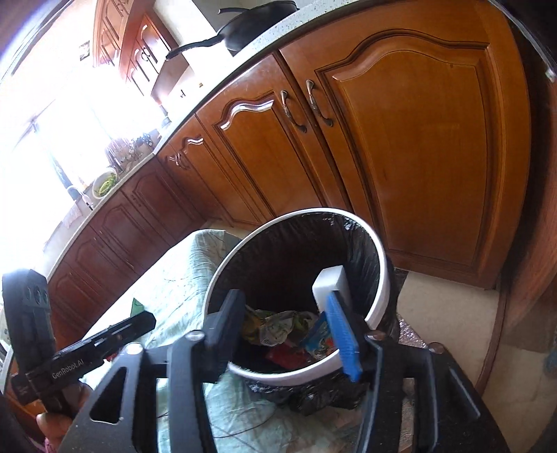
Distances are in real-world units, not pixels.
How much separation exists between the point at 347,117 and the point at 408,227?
30.3 centimetres

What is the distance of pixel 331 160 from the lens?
47.8cm

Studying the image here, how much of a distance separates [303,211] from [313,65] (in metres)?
0.297

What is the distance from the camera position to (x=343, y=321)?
0.093 meters

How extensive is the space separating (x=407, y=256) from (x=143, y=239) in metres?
1.593

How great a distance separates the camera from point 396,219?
484mm

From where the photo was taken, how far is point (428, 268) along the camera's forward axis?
0.521 m

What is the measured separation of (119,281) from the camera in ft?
4.046

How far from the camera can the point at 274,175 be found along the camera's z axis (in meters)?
0.665

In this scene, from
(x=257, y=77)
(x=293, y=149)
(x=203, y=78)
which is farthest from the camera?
(x=203, y=78)

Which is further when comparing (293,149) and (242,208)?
(242,208)

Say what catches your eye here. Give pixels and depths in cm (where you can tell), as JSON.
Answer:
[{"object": "red packet", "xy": [288, 355], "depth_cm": 21.0}, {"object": "pan", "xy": [257, 25]}]

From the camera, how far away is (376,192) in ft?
1.532

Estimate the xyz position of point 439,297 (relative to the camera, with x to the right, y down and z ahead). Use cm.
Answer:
(47.1, 17.4, 50.0)

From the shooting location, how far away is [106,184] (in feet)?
4.341

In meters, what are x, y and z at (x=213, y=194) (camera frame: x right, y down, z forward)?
(-0.388, -0.250, 1.132)

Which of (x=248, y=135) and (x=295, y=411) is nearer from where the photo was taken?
(x=295, y=411)

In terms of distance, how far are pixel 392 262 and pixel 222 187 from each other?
0.796m
